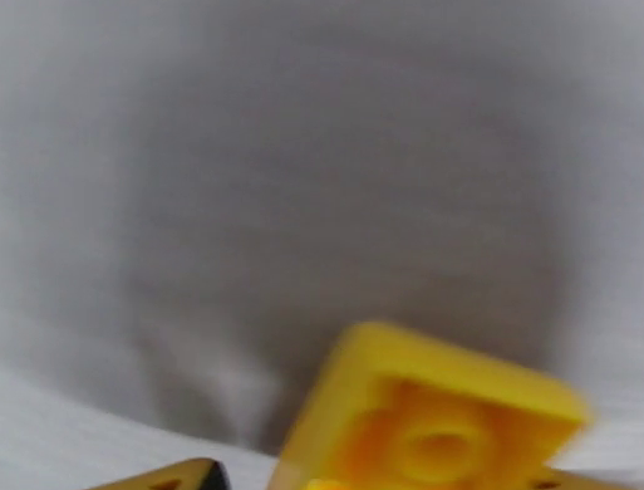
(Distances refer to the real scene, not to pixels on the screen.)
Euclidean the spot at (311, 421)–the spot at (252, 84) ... 50 millimeters
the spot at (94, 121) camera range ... 67 millimeters
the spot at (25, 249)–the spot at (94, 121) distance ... 28 millimeters
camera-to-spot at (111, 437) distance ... 101 millimeters
